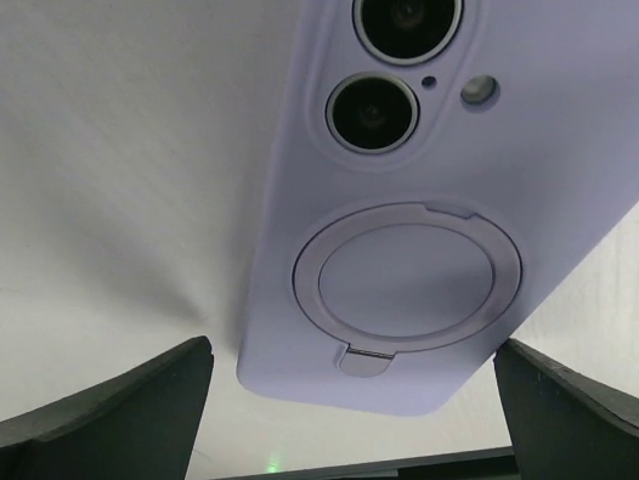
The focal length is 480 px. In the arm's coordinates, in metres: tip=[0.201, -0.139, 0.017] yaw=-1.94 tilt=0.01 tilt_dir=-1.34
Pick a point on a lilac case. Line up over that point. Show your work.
Lilac case: at (405, 258)
Where the gripper would land: (352, 348)
Offset right in the picture ≈ 0.012 m
Offset up in the picture ≈ 0.046 m
Picture right, in the arm's axes = (cos(yaw), sin(yaw)) = (cos(-1.94), sin(-1.94)) = (-0.361, -0.933)
Picture up, in the arm's axes = (-sin(yaw), cos(yaw)) = (0.933, -0.361)
Move = offset right × picture right + offset up × picture up = 0.012 × (-0.361, -0.933) + 0.046 × (0.933, -0.361) = (0.039, -0.028) m
Target = tip + move = (0.201, -0.139) + (0.039, -0.028) = (0.240, -0.167) m
Length of the move = √(0.039² + (-0.028)²) = 0.048 m
Lined up before moving (within 0.02 m)? 0.048 ≥ 0.02, so no
